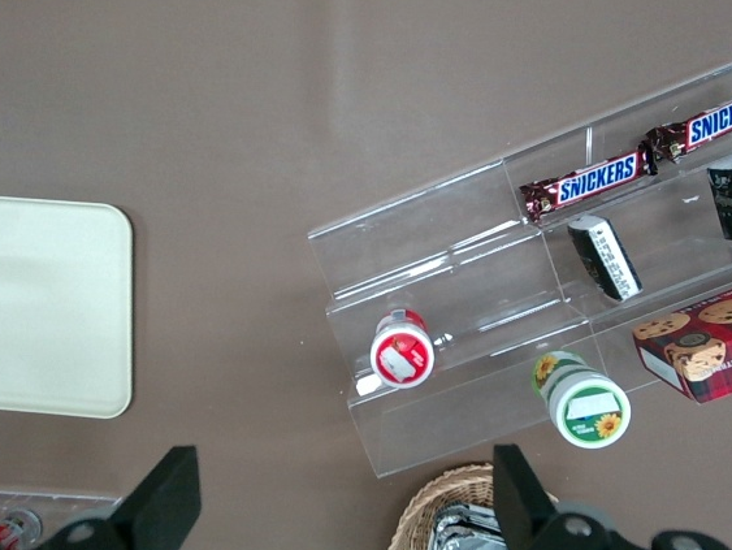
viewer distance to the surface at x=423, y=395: 578 millimeters
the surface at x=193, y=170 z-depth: 586 millimeters
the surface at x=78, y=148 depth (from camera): 596 millimeters
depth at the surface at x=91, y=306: 621 millimeters
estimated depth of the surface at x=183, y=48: 567 millimeters
